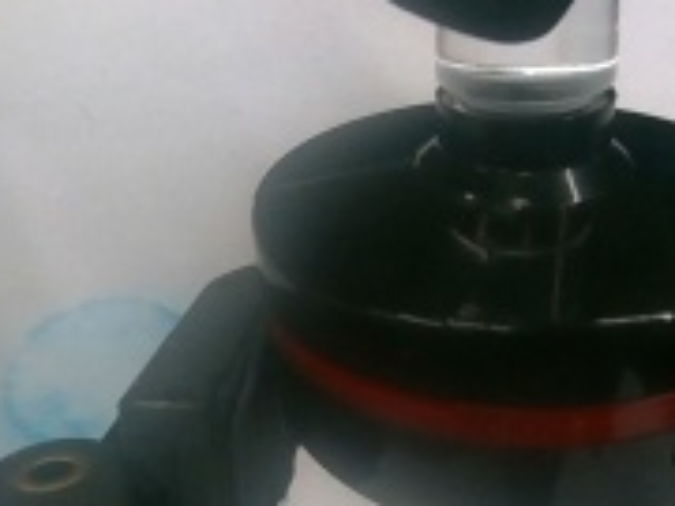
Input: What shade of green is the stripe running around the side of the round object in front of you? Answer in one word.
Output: red
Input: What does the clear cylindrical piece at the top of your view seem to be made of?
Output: glass or clear plastic
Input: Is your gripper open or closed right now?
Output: can't tell from this view
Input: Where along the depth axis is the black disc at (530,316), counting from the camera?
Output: 2.7 inches.
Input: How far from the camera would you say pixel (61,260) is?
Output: 8.9 inches.
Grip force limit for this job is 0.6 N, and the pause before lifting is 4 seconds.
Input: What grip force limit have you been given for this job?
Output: 0.6 N
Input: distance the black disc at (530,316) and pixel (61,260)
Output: 7.1 inches.
